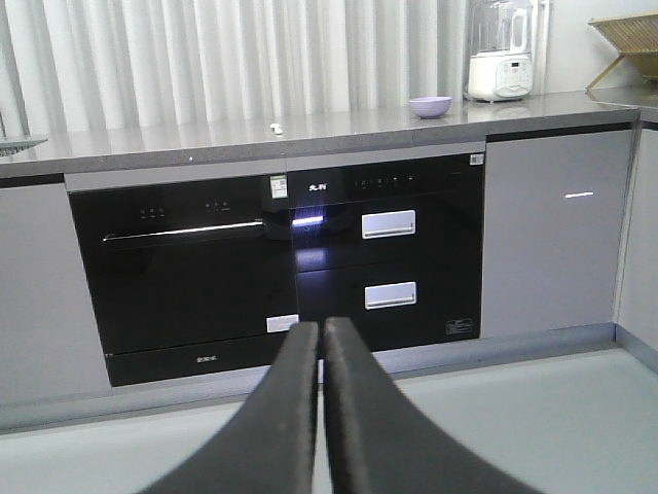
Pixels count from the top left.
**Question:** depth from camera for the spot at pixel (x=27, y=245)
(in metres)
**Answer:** 1.37

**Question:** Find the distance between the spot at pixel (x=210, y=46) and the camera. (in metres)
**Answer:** 1.89

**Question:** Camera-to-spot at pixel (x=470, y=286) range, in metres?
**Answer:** 1.61

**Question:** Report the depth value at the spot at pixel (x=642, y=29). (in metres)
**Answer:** 1.77

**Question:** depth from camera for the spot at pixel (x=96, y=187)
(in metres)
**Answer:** 1.35

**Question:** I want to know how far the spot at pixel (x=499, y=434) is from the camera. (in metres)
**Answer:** 1.40

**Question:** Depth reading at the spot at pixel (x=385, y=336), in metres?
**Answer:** 1.62

